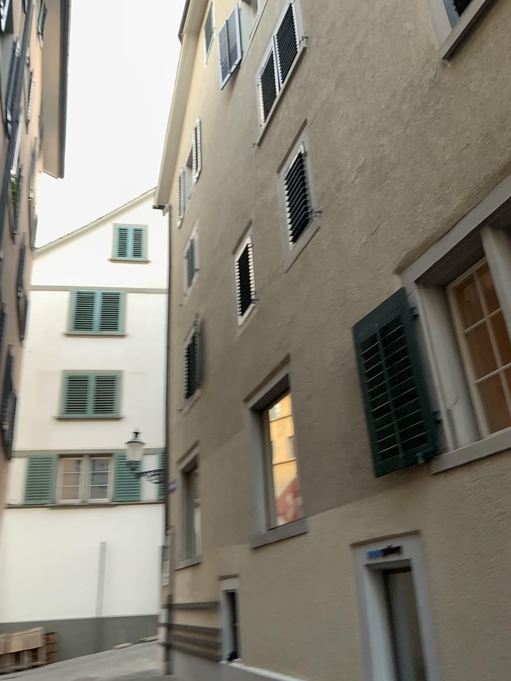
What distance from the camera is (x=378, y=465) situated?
184 inches

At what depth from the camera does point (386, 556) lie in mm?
4574

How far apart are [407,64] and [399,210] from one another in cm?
118

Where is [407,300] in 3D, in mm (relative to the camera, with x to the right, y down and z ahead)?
(1208, -305, 4582)

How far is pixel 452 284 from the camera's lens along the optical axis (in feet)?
15.5

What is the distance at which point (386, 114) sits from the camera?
16.1 feet

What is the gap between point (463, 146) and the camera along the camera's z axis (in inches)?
162

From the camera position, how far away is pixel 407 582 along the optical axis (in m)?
4.30

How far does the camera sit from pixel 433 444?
13.5ft

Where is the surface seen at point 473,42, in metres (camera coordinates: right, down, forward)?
(1.56, -2.13, 4.12)

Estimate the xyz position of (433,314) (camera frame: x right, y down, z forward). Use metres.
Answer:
(1.40, -0.20, 4.50)

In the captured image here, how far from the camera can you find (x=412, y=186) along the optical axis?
15.2 feet

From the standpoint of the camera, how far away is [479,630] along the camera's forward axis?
3.53 meters

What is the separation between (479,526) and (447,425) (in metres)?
0.77
